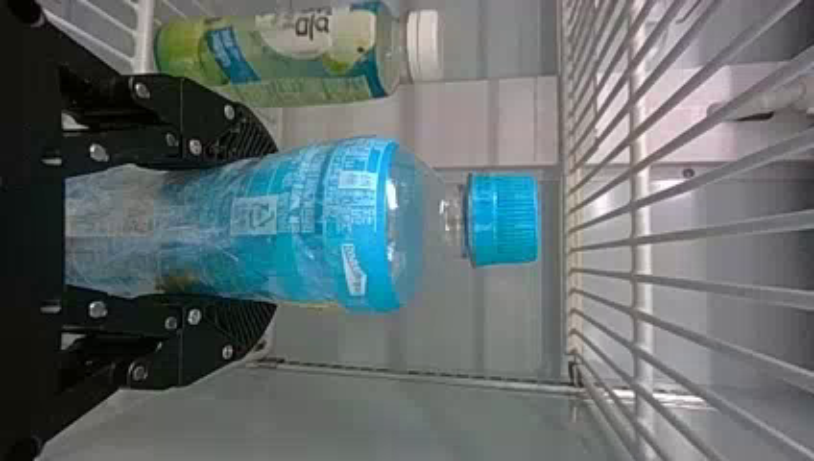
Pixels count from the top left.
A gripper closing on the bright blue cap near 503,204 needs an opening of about 2 cm.
